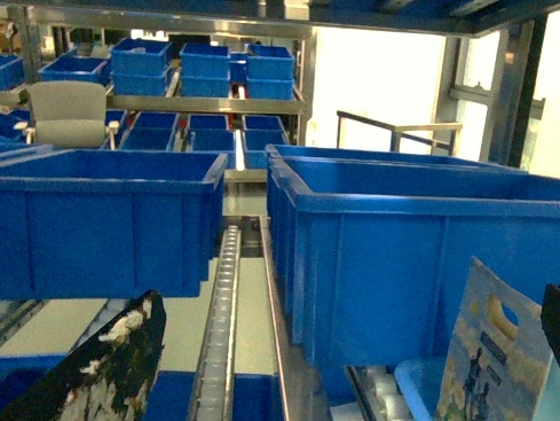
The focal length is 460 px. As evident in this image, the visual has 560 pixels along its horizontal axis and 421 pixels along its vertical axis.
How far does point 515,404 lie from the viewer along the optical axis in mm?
275

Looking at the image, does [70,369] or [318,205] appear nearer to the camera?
[70,369]

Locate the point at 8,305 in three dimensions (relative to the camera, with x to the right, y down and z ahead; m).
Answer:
(-0.364, 0.128, 0.659)

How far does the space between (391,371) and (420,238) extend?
0.144 metres

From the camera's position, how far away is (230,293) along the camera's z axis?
704 mm

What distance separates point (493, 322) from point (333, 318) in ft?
0.508

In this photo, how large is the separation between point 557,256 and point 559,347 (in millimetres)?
414

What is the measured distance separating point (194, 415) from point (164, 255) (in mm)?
274

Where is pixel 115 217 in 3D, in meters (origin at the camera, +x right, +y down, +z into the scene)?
(-0.218, 0.008, 0.638)

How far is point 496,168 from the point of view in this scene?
795 mm

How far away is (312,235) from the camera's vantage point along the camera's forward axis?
413mm

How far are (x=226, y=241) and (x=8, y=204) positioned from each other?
1.395 feet

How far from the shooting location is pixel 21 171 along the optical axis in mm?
772

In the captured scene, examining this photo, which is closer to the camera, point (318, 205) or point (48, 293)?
point (318, 205)

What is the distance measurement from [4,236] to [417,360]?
1.776 ft

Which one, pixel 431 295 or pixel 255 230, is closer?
pixel 431 295

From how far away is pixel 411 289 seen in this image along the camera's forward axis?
0.435 metres

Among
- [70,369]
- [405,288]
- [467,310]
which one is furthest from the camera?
[405,288]

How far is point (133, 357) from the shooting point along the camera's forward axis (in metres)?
0.086

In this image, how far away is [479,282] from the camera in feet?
1.121

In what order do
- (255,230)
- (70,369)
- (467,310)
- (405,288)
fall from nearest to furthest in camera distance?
(70,369)
(467,310)
(405,288)
(255,230)

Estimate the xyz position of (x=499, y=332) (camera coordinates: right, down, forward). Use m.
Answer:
(0.151, 0.084, 0.308)

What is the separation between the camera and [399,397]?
0.436 metres
